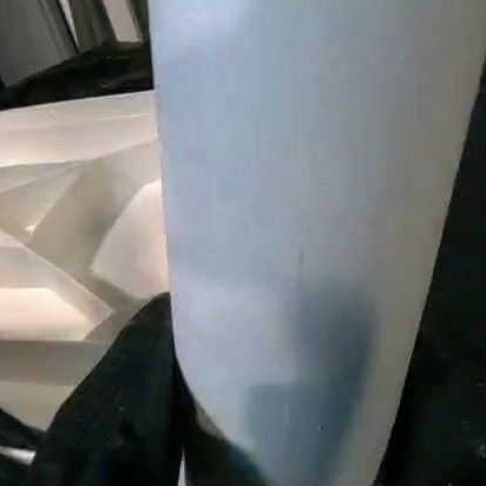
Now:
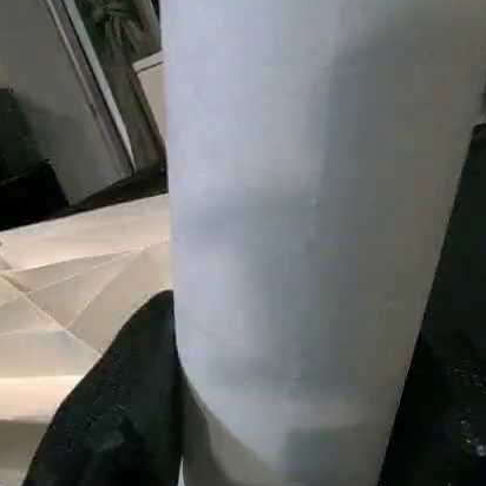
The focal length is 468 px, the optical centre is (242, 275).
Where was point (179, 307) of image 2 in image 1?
on the gripper
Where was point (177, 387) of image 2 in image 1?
on the gripper
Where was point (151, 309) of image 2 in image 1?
on the gripper
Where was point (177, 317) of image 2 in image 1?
on the gripper
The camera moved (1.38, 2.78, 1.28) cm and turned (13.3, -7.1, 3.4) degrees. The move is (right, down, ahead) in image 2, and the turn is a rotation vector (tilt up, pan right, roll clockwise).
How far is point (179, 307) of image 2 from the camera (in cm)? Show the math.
Same point in image 1: it moves with the camera, so can't triangulate
Estimated depth: about 6.7 cm
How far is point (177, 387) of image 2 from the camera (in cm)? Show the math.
Same point in image 1: it moves with the camera, so can't triangulate
Estimated depth: about 7.2 cm
